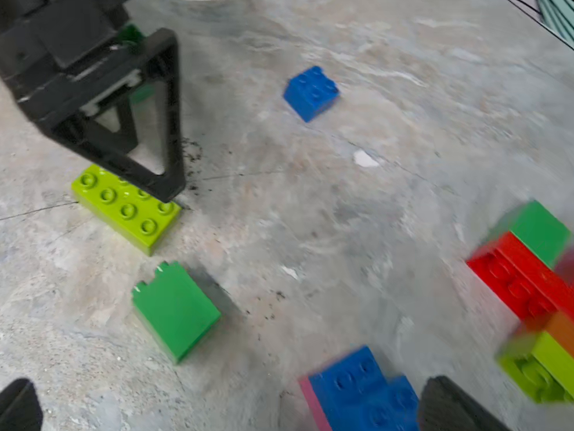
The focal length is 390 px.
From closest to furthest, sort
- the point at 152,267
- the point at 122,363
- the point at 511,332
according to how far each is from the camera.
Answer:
the point at 122,363 → the point at 152,267 → the point at 511,332

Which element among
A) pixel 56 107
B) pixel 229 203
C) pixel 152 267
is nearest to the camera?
pixel 56 107

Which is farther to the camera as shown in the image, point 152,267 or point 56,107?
point 152,267

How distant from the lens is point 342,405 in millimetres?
214

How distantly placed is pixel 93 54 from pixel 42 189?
135 mm

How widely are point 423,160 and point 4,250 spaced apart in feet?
1.07

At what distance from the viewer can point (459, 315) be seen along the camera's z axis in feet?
1.00

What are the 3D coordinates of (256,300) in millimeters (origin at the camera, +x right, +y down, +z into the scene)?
(-21, 50, 259)

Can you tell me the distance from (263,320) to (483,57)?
1.193 ft

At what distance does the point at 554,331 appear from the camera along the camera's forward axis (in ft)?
0.93

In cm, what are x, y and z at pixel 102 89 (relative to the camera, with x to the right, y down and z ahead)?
(-7.3, -4.7, 14.2)

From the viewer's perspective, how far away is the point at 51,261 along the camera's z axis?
22.5cm

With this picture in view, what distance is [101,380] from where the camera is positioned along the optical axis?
0.21m

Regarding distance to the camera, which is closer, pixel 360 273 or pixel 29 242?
pixel 29 242

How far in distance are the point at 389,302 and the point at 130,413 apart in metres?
0.18

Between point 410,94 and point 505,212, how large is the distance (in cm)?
12.3

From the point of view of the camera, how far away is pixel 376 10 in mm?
424

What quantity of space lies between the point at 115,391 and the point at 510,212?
327 mm

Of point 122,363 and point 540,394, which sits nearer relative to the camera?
point 122,363

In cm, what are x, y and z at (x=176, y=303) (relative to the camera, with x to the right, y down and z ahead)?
(-6.1, 4.4, 21.2)

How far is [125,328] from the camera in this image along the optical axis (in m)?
0.23

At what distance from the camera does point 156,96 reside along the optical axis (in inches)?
7.03

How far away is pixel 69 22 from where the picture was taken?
13.4 centimetres
